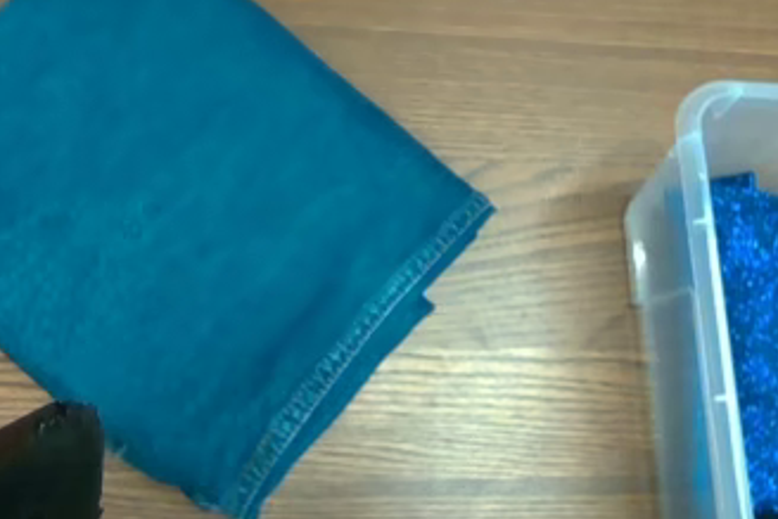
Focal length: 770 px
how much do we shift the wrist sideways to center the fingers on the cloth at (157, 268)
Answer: Left 0.160 metres
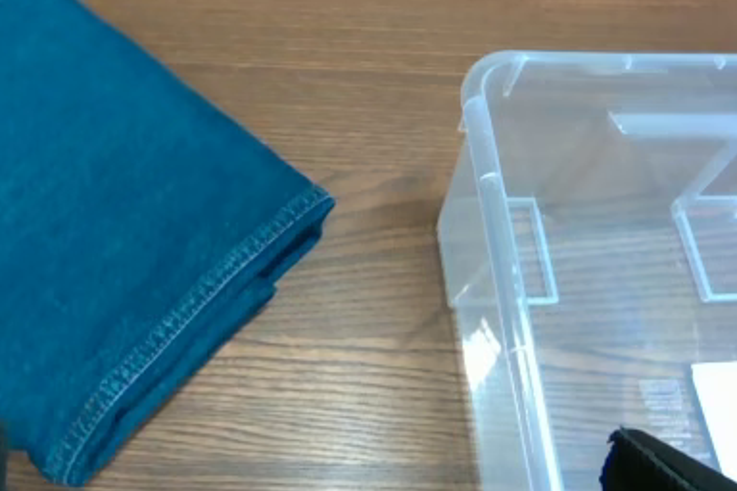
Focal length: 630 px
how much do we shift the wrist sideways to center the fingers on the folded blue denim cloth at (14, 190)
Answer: Left 0.167 metres
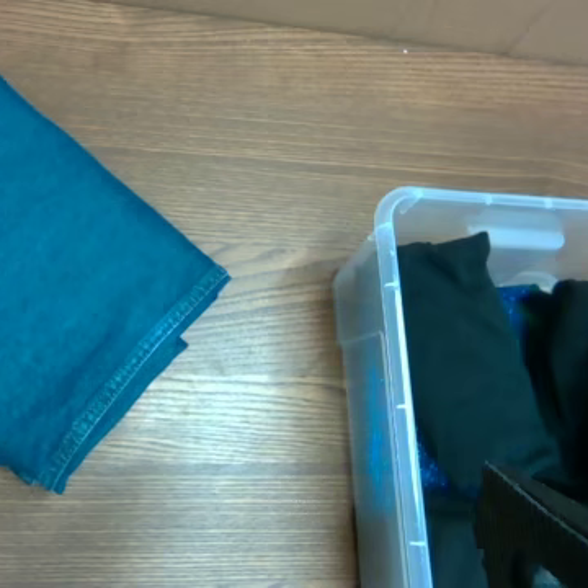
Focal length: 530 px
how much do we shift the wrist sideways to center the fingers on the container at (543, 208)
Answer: Right 0.244 metres
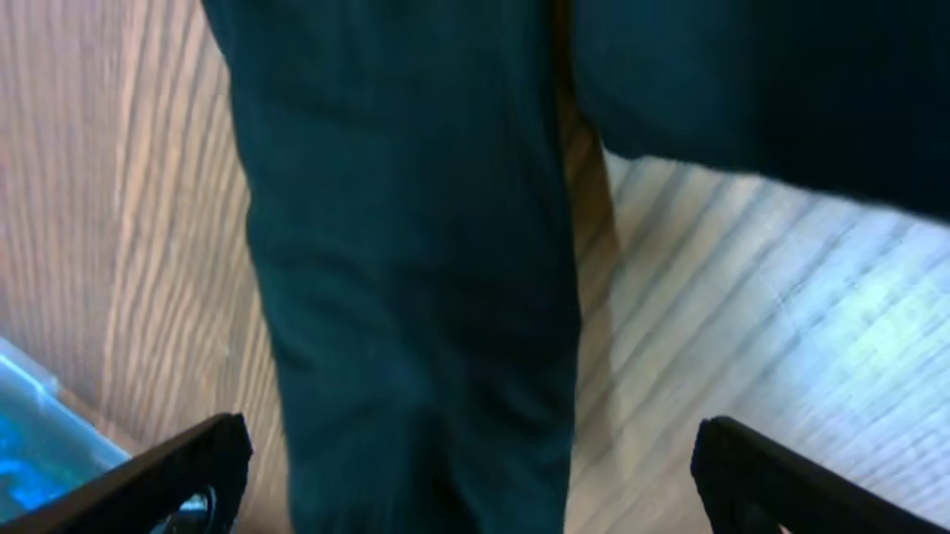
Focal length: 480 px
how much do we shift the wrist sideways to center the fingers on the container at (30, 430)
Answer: Left 0.269 metres
